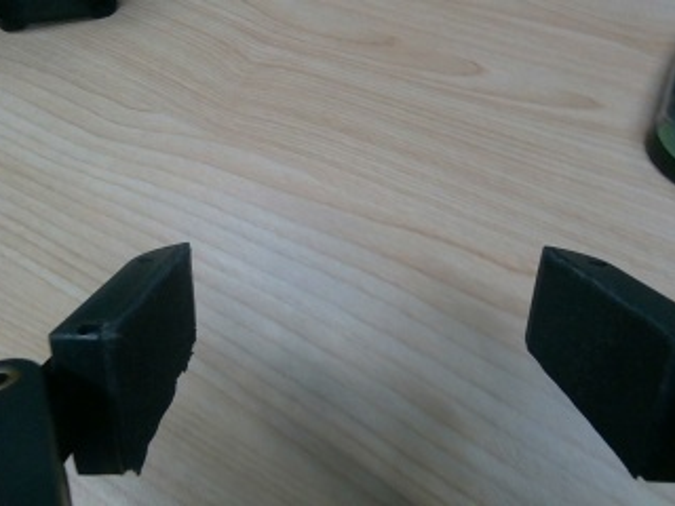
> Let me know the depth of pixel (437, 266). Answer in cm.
About 14.8 cm.
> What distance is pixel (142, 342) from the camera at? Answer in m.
About 0.072 m.
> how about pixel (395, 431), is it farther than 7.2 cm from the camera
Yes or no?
Yes.
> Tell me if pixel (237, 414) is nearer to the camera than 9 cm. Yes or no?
No.
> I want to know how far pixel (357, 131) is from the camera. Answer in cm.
About 18.1 cm.
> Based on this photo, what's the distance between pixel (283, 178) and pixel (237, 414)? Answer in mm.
About 84 mm.
